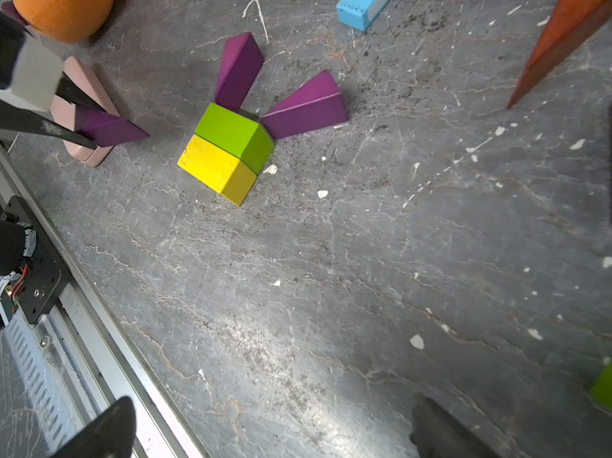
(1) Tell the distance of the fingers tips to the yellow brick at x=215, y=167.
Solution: The gap is 178 mm.
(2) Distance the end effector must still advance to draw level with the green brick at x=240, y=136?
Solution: 171 mm more.
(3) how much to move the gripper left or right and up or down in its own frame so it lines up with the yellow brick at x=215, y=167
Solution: Go 54 mm to the left and 43 mm up.
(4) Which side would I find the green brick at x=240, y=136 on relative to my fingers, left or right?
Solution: Left, I think.
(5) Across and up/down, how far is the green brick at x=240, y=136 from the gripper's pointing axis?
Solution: To center the green brick at x=240, y=136 on the tool axis, the gripper moves 33 mm to the left and 64 mm up.
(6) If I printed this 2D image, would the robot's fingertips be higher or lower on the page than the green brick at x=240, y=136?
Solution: The robot's fingertips are lower in the 2D image.
